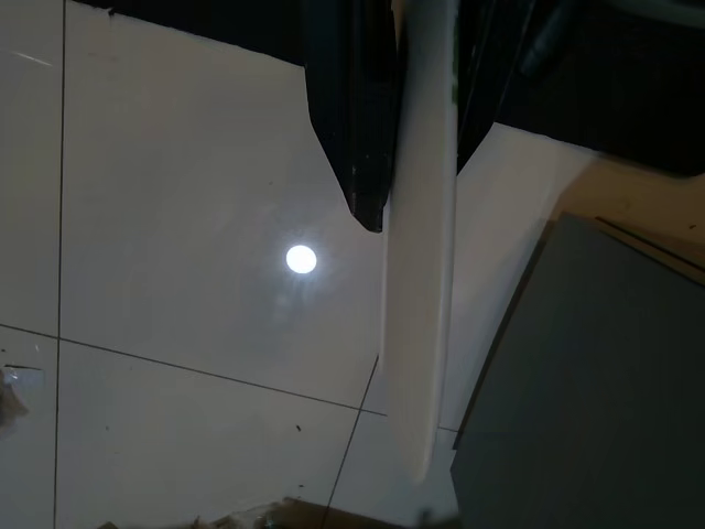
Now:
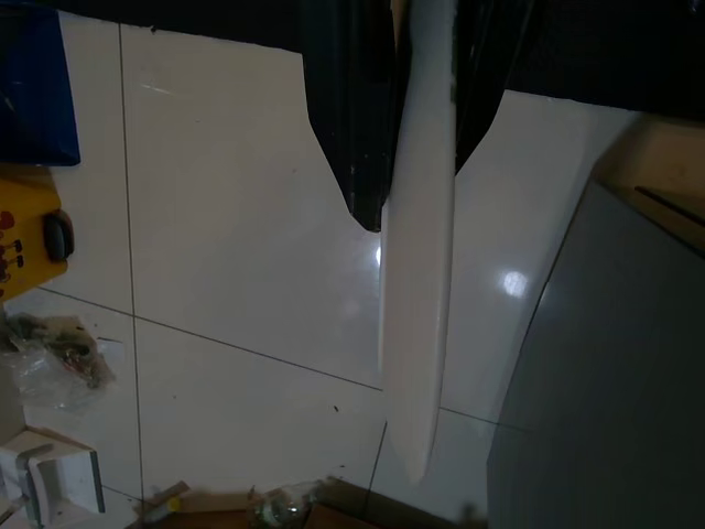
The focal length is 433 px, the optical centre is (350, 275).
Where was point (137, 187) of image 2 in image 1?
[74, 191]
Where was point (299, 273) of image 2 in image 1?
[267, 291]
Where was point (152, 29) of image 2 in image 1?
[110, 12]
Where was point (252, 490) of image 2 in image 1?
[196, 522]
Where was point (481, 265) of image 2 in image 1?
[454, 283]
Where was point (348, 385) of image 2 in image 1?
[313, 403]
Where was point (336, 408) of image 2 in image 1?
[298, 427]
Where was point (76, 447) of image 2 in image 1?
out of view
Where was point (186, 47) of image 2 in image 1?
[153, 39]
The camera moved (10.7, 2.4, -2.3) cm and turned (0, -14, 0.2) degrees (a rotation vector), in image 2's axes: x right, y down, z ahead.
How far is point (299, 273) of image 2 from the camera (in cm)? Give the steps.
In image 1: (267, 291)
Lens distortion: small
With the camera's turn undone = (267, 291) rotated by (0, 14, -0.2) degrees = (374, 291)
Parallax in x = 374 - 299 = 75 px
Pixels from centre = 374 - 350 = 24 px
Depth = (focal length * move right - pixels from centre * move ahead) / parallax = (433 * 10.7 - 24 * (-2.3)) / 75 = (4633.1 - (-55.2)) / 75 = 4688.3 / 75 = 62.5 cm
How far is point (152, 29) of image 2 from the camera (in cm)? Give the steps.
In image 1: (110, 12)
Lens distortion: small
With the camera's turn undone = (110, 12) rotated by (0, 14, -0.2) degrees = (233, 38)
Parallax in x = 233 - 152 = 81 px
Pixels from centre = 233 - 350 = -117 px
Depth = (focal length * move right - pixels from centre * move ahead) / parallax = (433 * 10.7 - (-117) * (-2.3)) / 81 = (4633.1 - 269.1) / 81 = 4364 / 81 = 53.9 cm
